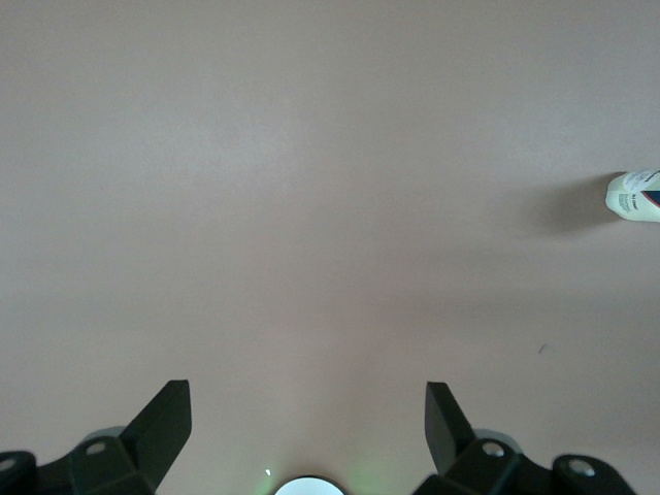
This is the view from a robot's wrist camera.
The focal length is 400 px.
How far away does point <384, 159> sit from the point where this was shot?
approx. 62.1cm

How far away does the can at <634, 196> sit from the point where this was shot?
approx. 54.0cm

How far away does point <60, 419> sit from the point where this was shot?
approx. 71.3cm

How far away does point <64, 47> sit from the point where this was shot?
approx. 61.7cm

How far away does point <507, 38> sit from the point where this was shot?
approx. 58.7cm

How far away does point <131, 452> sit from the point where this was shot?
approx. 11.1cm

What's the z-distance of point <240, 481> from the camera?
approx. 71.5cm

